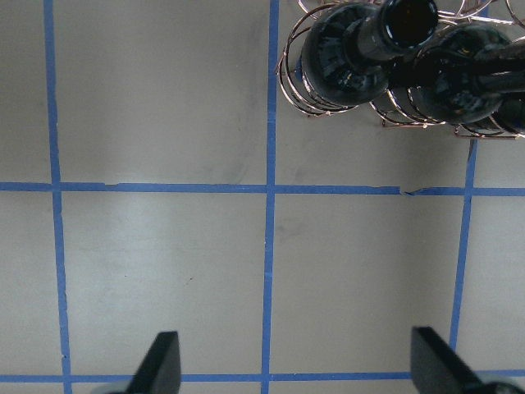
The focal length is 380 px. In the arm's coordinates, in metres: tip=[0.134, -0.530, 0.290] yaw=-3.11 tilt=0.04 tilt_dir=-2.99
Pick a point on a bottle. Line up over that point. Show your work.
Bottle: at (463, 73)
Where the gripper would land: (266, 225)
Gap right in the image: about 0.129 m
Gap up in the image: about 0.133 m
Image right, in the arm's axes = (cos(yaw), sin(yaw)) = (cos(-3.11), sin(-3.11)) = (-1.000, -0.032)
Image up, in the arm's axes = (-sin(yaw), cos(yaw)) = (0.032, -1.000)
Move = gap right * image right + gap up * image up = 0.129 * (-1.000, -0.032) + 0.133 * (0.032, -1.000) = (-0.125, -0.137) m
New position = tip + move = (0.134, -0.530) + (-0.125, -0.137) = (0.009, -0.667) m
Length of the move = sqrt((-0.125)^2 + (-0.137)^2) = 0.185 m
Lined up before the move (within 0.02 m)? 0.185 >= 0.02, so no
